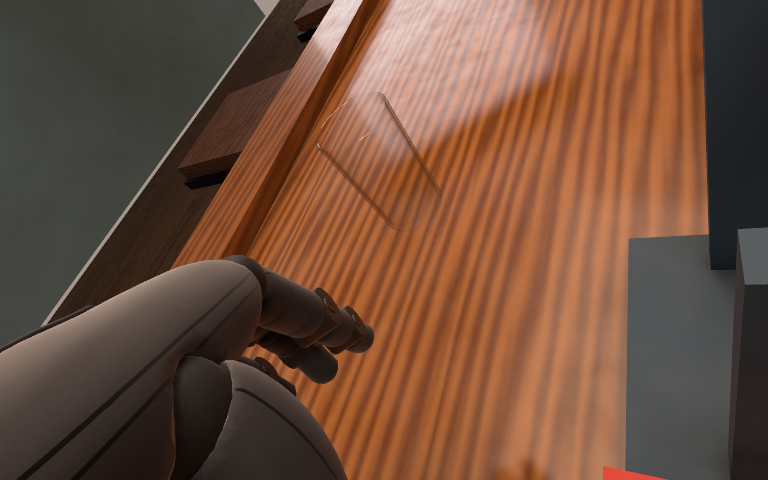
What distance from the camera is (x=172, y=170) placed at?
12.488ft

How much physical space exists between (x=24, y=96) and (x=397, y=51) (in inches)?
151.70

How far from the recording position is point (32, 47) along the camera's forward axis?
3365 mm

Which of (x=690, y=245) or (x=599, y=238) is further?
(x=599, y=238)

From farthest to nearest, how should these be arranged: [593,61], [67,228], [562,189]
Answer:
1. [67,228]
2. [593,61]
3. [562,189]

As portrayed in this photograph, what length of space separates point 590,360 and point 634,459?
78 millimetres

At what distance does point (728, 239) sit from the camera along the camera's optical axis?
0.717 ft

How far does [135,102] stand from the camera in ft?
13.038

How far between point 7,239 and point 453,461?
3991 millimetres

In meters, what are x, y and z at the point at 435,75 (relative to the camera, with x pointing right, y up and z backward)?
(0.068, 0.219, -0.586)

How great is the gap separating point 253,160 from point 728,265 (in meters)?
0.579

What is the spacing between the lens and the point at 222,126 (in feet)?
5.663

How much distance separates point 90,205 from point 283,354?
418.1 cm

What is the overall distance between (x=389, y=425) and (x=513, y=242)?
0.175 metres

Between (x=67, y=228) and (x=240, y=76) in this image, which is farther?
(x=240, y=76)

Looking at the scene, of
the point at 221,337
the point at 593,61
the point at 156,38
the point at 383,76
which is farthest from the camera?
the point at 156,38

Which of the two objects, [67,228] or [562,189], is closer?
[562,189]

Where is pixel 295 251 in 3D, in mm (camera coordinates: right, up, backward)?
(-104, -14, -518)

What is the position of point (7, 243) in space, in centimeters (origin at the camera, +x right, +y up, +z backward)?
(-270.8, -2.5, -317.3)

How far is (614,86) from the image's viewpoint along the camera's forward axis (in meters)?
0.410

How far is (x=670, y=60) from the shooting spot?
1.290ft

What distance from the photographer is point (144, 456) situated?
0.063 m

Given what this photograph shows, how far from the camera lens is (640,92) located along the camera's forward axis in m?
0.390
